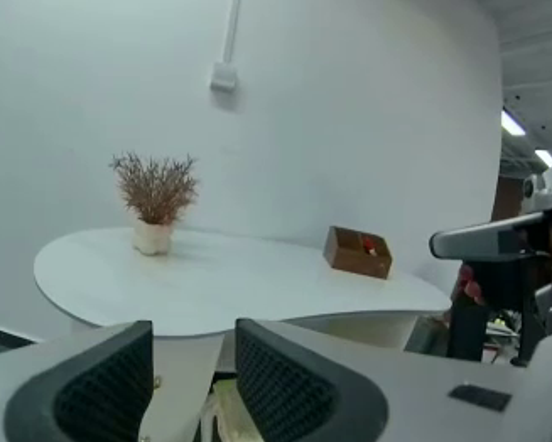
[request] how much deeper in the frame is the point at [380, 4] than the point at [142, 221]
Roughly is fine.
[reply] 502 millimetres
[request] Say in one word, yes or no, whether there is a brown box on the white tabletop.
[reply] Yes
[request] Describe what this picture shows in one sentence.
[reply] Two dark gripper fingers point toward a white, curved table against a pale wall, with a potted reddish-brown plant and a brown box on top, and part of some robotic-looking equipment at the right.
[request] Is the point at [19, 287] further away from the camera than the point at [146, 194]?
[reply] yes
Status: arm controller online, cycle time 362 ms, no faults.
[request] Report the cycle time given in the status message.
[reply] 362 ms
[request] Pick the nearer of the point at [360, 198] and the table seen at [210, 280].
[reply] the table seen at [210, 280]
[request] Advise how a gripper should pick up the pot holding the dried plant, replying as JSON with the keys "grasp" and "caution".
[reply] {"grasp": "Close gently around the sides of the pot and lift it upright", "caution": "Avoid squeezing or brushing the brittle-looking stems"}
[request] Roughly how far is the point at [184, 380] from the point at [146, 194] in the actual scene? Roughly is fine.
[reply] 445 millimetres
